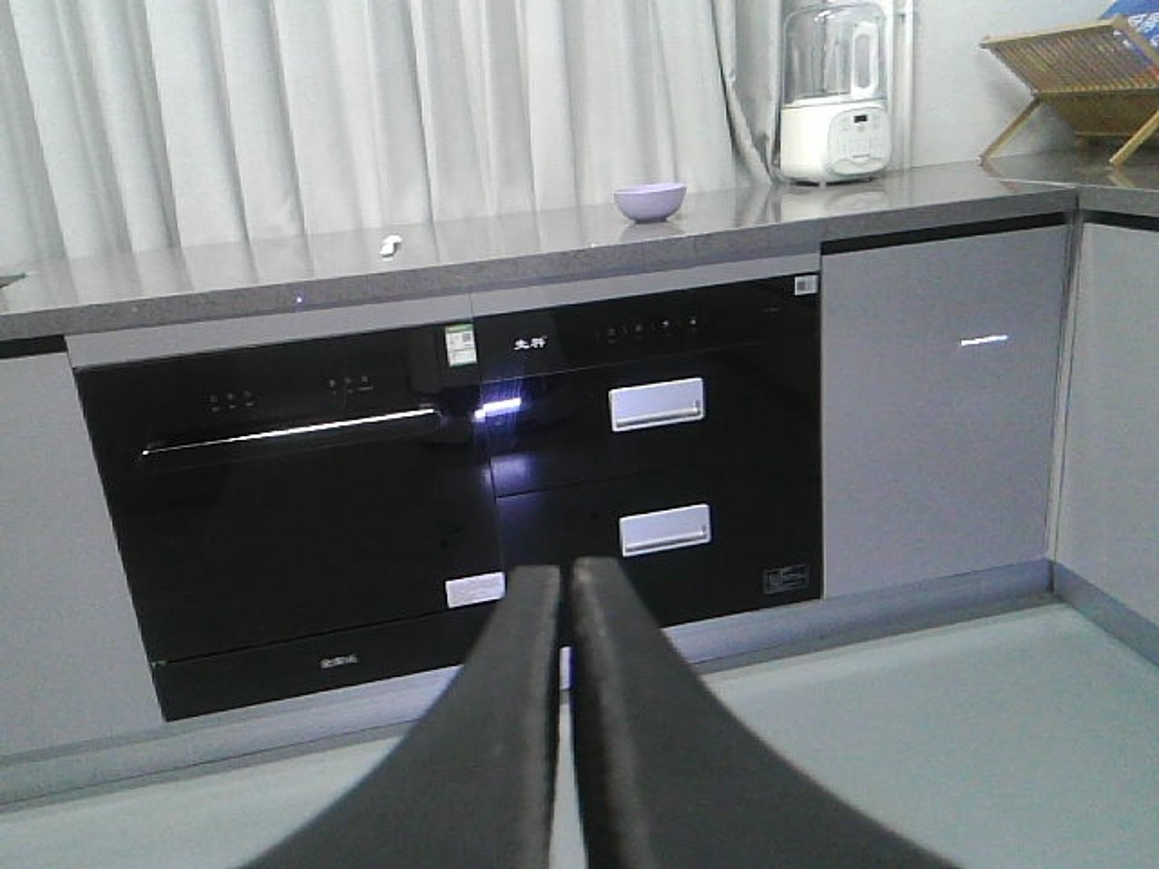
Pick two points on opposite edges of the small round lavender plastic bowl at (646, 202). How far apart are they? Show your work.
Physical size ~ 11.1 cm
Edges: (616, 202), (680, 202)
Size in pixels = 680 - 616 = 64 px
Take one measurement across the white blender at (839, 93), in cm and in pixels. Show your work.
Physical size ~ 22.8 cm
Edges: (783, 93), (884, 93)
Size in pixels = 884 - 783 = 101 px
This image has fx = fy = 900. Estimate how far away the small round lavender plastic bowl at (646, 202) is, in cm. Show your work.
Depth = focal length * physical size / size in pixels = 900 * 11.1 / 64 = 156.1 cm
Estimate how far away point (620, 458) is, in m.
1.527
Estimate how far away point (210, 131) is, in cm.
184.2
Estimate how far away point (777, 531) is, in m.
1.631
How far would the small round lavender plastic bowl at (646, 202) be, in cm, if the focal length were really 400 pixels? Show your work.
Depth = focal length * physical size / size in pixels = 400 * 11.1 / 64 = 69.4 cm
